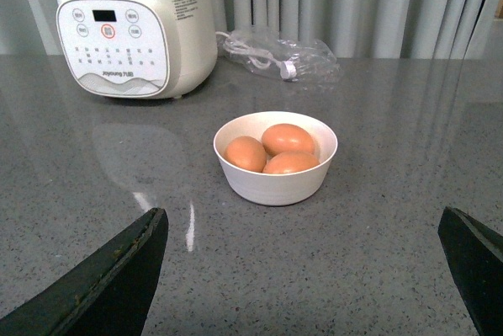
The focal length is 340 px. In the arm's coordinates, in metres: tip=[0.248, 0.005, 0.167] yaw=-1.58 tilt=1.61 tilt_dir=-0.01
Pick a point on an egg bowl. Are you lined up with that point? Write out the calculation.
Egg bowl: pixel (264, 189)
Spot straight below the gripper: below the image
Error right in the image ≈ -0.016 m
Error up in the image ≈ 0.154 m
Image right, in the arm's axes = (cos(yaw), sin(yaw)) = (cos(-1.58), sin(-1.58)) = (-0.009, -1.000)
Image up, in the arm's axes = (-sin(yaw), cos(yaw)) = (1.000, -0.009)
Move = error right × image right + error up × image up = -0.016 × (-0.009, -1.000) + 0.154 × (1.000, -0.009) = (0.154, 0.015) m
Goal = tip + move = (0.248, 0.005) + (0.154, 0.015) = (0.402, 0.020) m
Distance to move = √(0.154² + 0.015²) = 0.155 m
Lined up (within 0.02 m)? 0.155 ≥ 0.02, so no
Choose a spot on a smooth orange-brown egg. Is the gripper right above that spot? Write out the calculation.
Smooth orange-brown egg: pixel (290, 161)
Spot straight below the gripper: below the image
Error right in the image ≈ 0.006 m
Error up in the image ≈ 0.172 m
Image right, in the arm's axes = (cos(yaw), sin(yaw)) = (cos(-1.58), sin(-1.58)) = (-0.009, -1.000)
Image up, in the arm's axes = (-sin(yaw), cos(yaw)) = (1.000, -0.009)
Move = error right × image right + error up × image up = 0.006 × (-0.009, -1.000) + 0.172 × (1.000, -0.009) = (0.172, -0.008) m
Goal = tip + move = (0.248, 0.005) + (0.172, -0.008) = (0.420, -0.003) m
Distance to move = √(0.172² + (-0.008)²) = 0.172 m
Lined up (within 0.02 m)? 0.172 ≥ 0.02, so no
